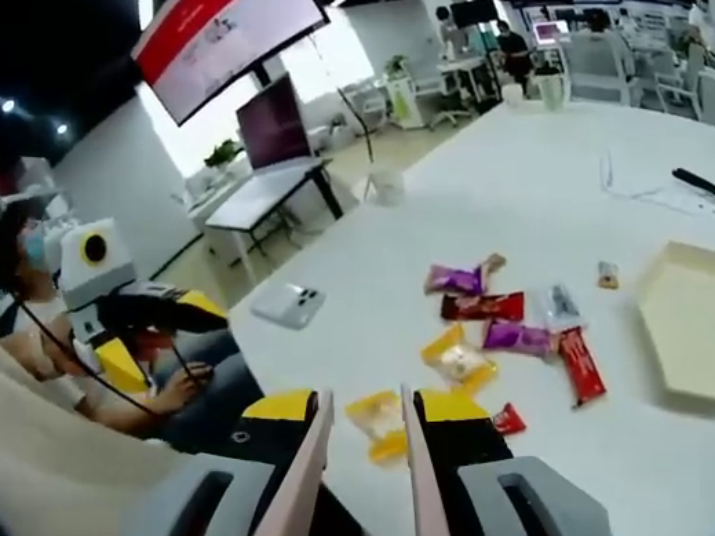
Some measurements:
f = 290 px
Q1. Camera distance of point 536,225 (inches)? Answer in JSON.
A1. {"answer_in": 14.5}

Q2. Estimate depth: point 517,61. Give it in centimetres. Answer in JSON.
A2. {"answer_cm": 274.9}

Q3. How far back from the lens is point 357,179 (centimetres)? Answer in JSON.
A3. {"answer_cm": 303.5}

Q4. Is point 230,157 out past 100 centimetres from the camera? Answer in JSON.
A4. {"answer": true}

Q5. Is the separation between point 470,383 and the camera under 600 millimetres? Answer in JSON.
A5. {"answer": true}

